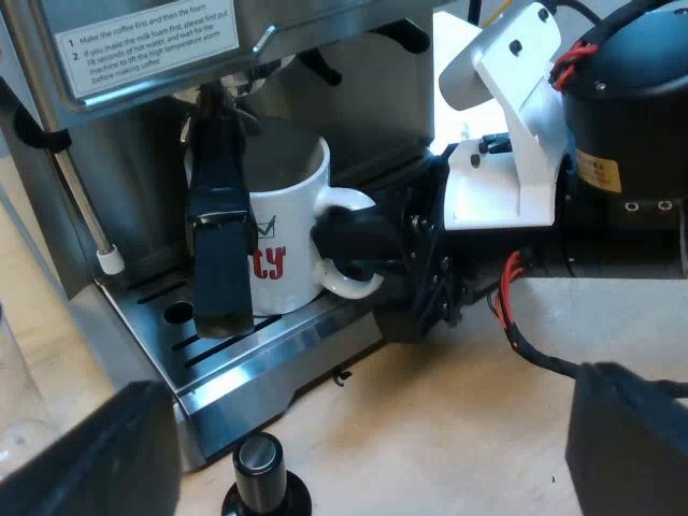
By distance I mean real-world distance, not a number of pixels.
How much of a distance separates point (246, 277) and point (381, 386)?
22.0 cm

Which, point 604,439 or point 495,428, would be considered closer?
point 604,439

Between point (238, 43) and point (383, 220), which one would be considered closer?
point (238, 43)

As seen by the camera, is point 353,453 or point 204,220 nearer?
point 204,220

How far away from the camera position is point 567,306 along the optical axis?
492 mm

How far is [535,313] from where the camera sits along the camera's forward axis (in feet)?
1.595

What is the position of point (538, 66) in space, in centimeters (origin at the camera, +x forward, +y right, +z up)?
(28.9, 8.1, 9.2)

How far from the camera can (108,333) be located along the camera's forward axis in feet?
1.306

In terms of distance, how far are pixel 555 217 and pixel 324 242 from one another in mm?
130

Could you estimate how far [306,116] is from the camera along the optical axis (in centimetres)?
45.5

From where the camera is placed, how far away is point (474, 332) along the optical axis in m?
0.472

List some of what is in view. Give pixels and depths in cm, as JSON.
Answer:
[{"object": "brushed-metal drip tray", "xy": [290, 349], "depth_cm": 39.0}, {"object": "mug", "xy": [288, 231], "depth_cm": 35.6}, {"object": "dark handle", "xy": [218, 242], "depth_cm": 24.7}]

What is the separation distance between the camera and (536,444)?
16.01 inches

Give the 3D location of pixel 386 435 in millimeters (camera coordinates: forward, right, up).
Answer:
(409, 21, -101)

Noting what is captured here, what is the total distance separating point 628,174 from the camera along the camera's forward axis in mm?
251

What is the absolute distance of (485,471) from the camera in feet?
1.287

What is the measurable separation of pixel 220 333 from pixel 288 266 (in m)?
0.148

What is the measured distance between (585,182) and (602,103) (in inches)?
1.66
